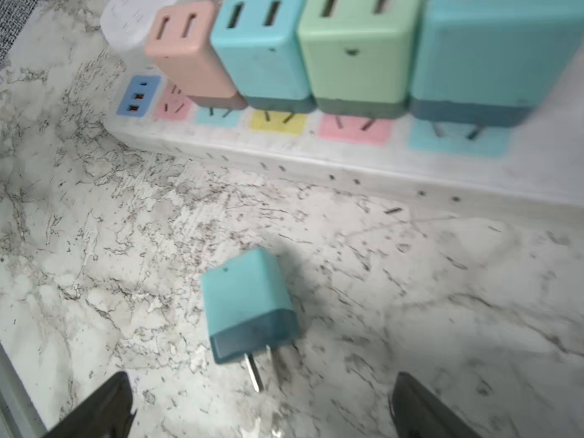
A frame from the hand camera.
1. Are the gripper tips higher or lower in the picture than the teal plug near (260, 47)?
lower
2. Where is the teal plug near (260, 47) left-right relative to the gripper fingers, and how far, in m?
left: 0.004
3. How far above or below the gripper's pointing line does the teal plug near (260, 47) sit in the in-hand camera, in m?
up: 0.101
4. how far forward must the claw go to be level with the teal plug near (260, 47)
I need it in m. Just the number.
0.073
